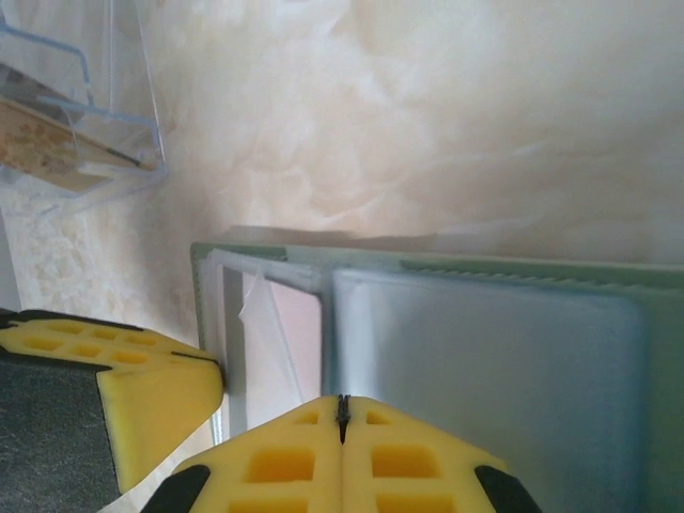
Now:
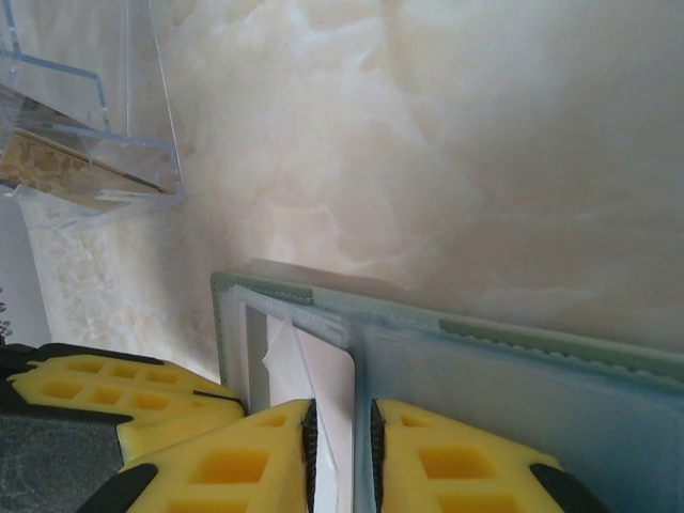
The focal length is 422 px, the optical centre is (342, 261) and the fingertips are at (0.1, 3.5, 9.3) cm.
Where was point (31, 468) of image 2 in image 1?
[11, 412]
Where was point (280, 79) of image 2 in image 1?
[257, 50]
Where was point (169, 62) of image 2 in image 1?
[152, 43]
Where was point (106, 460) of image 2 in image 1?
[86, 406]
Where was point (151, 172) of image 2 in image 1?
[133, 150]
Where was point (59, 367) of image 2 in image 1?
[40, 326]
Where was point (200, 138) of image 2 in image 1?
[181, 114]
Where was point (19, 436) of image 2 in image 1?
[1, 381]
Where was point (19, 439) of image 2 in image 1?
[1, 384]
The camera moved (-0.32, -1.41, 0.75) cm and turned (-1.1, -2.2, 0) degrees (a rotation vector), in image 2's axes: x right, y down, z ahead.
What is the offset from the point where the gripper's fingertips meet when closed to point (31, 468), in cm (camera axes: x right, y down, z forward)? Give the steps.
Same point in image 1: (11, 412)
Lens distortion: small
Without the rotation = (11, 412) rotated by (1.1, 2.2, 0) degrees = (38, 399)
Disparity in y = 399 - 468 = -69 px
Pixels from centre = 399 - 261 = 138 px
Depth = (focal length * move down - pixels from centre * move ahead) / disparity = (422 * (-1.41) - 138 * 0.75) / (-69) = (-595.02 - 103.5) / (-69) = -698.52 / (-69) = 10.1 cm
Right of the camera = (x - centre x) * depth / focal length = (31 - 342) * 10.1 / 422 = -7.4 cm
Down from the camera = (y - centre y) * depth / focal length = (468 - 261) * 10.1 / 422 = 5.0 cm
From the fingertips = (right, down, depth) - fingertips = (-7.4, 5.0, 10.1) - (0.1, 3.5, 9.3) = (-7.5, 1.5, 0.8) cm
Would closing now pinch that exact spot? no
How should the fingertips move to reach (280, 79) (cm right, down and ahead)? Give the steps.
Same point in image 1: (257, 50)
Lens distortion: small
Without the rotation = (257, 50) rotated by (1.1, 2.2, 0) degrees = (273, 41)
Disparity in y = 41 - 79 = -38 px
Pixels from centre = 41 - 261 = -220 px
Depth = (focal length * move down - pixels from centre * move ahead) / disparity = (422 * (-1.41) - (-220) * 0.75) / (-38) = (-595.02 - (-165)) / (-38) = -430.02 / (-38) = 11.3 cm
Right of the camera = (x - centre x) * depth / focal length = (280 - 342) * 11.3 / 422 = -1.7 cm
Down from the camera = (y - centre y) * depth / focal length = (79 - 261) * 11.3 / 422 = -4.9 cm
From the fingertips = (right, down, depth) - fingertips = (-1.7, -4.9, 11.3) - (0.1, 3.5, 9.3) = (-1.8, -8.4, 2.0) cm
Would closing now pinch that exact spot? no
